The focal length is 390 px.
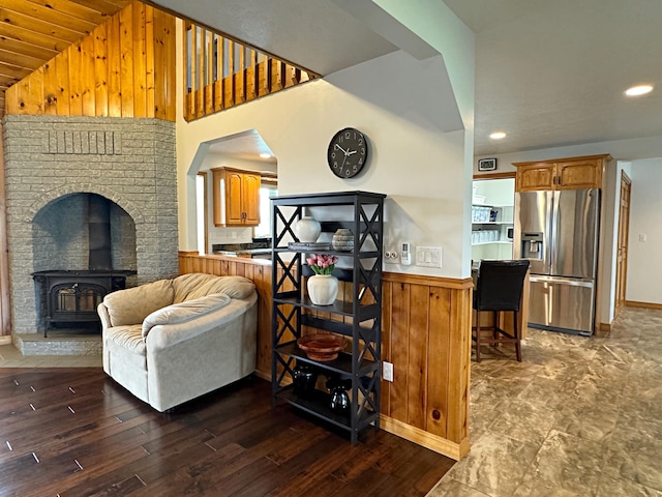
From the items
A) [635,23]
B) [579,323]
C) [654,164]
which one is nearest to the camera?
[635,23]

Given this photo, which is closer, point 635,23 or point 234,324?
point 635,23

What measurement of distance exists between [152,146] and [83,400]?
2512 millimetres

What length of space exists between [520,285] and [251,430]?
8.99 feet

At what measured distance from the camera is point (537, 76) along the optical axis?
271 centimetres

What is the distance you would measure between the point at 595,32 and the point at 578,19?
0.22m

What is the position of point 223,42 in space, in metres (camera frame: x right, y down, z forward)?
(-1.11, -2.12, 4.01)

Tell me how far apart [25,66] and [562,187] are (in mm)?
6063

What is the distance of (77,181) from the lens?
4051mm

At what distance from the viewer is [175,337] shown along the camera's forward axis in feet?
8.85

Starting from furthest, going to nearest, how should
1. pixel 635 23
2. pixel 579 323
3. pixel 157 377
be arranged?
pixel 579 323 > pixel 157 377 > pixel 635 23

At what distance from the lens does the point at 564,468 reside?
2174 millimetres

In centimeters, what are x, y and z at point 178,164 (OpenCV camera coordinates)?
(-169, -93, 430)

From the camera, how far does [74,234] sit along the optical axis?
4520 mm

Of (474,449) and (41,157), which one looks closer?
(474,449)

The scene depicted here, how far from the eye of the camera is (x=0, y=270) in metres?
4.26

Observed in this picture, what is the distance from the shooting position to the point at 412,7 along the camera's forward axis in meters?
1.68

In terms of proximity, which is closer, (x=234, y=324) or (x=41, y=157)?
(x=234, y=324)

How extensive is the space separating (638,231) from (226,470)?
713 centimetres

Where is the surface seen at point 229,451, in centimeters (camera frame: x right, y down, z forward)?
(-61, 121, 232)

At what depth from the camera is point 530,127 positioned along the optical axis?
160 inches

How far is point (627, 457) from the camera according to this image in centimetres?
228

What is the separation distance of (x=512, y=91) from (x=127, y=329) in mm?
3628
